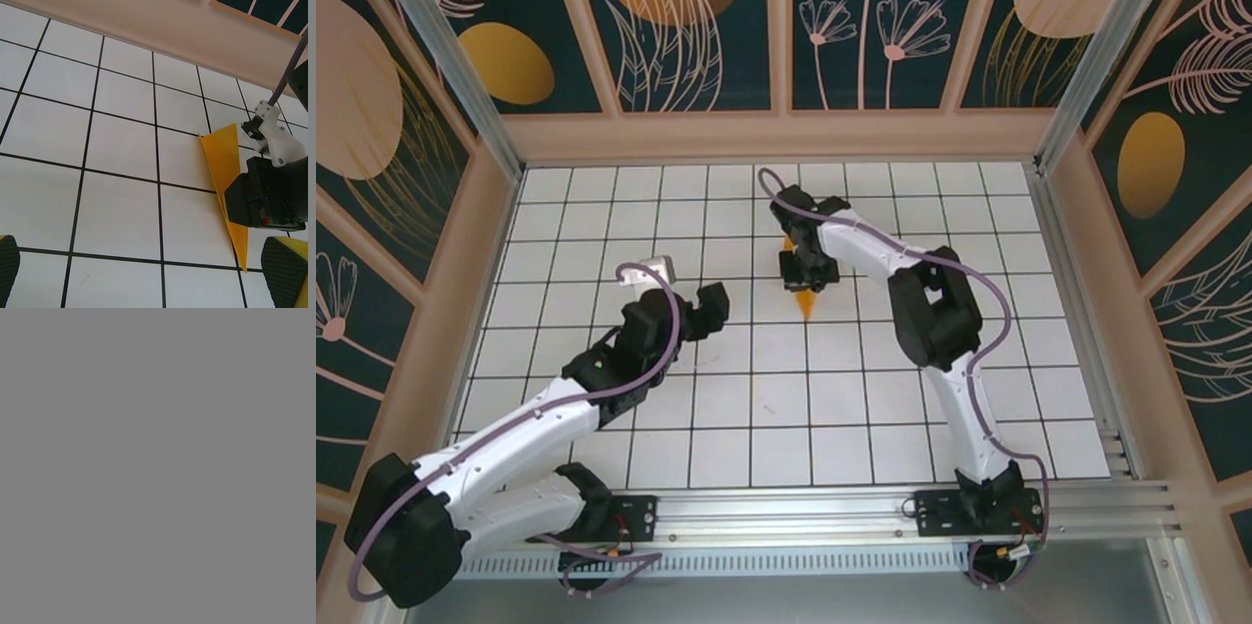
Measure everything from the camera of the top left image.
The lateral shift required before the jaws line up with the plane at (222, 163) is 12.3cm right.
The axial distance from the jaws to the plane at (222, 163) is 25.9cm.
